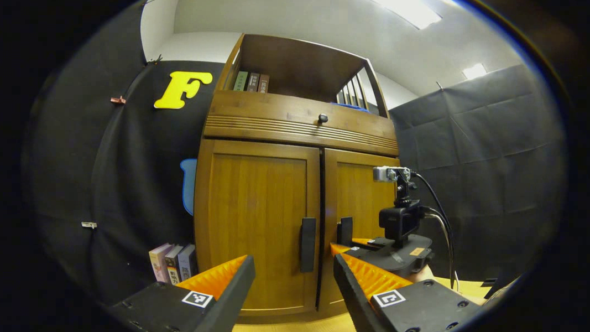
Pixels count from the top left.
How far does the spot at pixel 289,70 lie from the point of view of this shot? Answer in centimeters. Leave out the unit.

79.0

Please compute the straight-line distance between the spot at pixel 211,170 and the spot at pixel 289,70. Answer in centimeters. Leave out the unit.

73.7

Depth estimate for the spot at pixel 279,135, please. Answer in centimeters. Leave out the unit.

40.5

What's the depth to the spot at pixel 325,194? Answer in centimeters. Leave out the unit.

40.4

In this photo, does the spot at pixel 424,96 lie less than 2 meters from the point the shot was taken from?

Yes

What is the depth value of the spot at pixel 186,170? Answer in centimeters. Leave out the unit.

68.7

